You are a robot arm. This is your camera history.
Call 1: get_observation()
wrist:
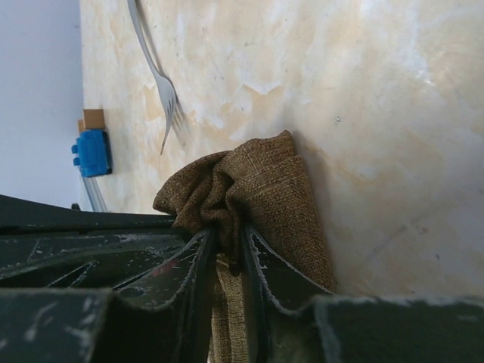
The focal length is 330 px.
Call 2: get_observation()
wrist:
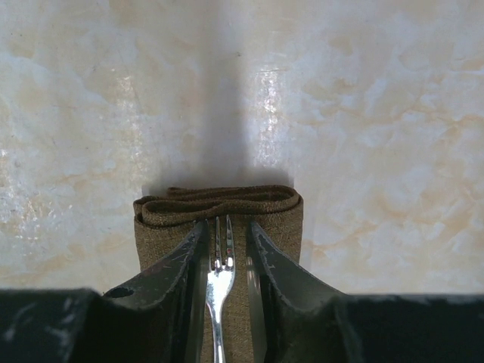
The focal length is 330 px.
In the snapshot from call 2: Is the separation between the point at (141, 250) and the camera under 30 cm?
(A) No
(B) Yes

B

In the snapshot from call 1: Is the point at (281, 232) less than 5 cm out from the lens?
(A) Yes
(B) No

B

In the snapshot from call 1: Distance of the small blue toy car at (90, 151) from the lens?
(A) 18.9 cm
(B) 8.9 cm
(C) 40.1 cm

C

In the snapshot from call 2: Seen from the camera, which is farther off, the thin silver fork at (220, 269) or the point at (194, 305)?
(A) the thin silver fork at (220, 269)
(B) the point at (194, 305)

A

